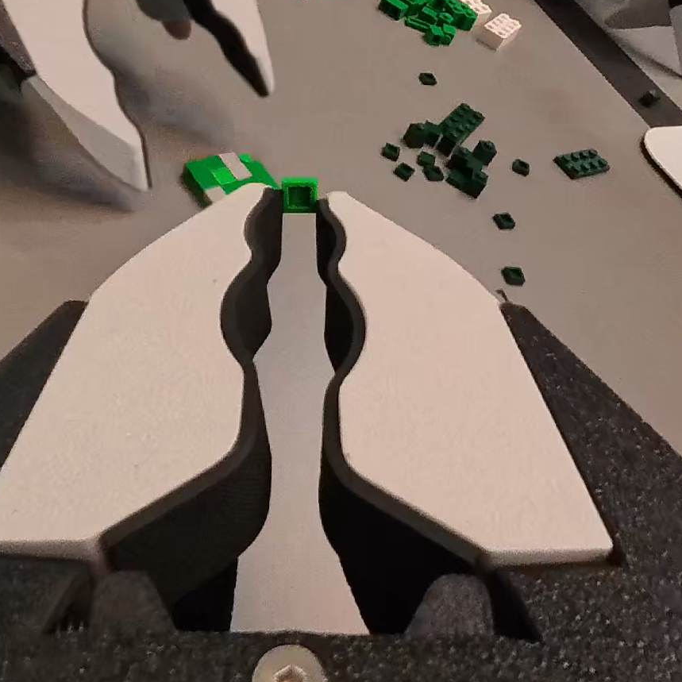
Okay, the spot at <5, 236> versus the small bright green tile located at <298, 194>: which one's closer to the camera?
the small bright green tile located at <298, 194>
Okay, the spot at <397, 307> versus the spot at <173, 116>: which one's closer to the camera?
the spot at <397, 307>
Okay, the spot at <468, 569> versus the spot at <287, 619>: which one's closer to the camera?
the spot at <468, 569>
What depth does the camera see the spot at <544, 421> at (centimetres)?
~8.1 cm
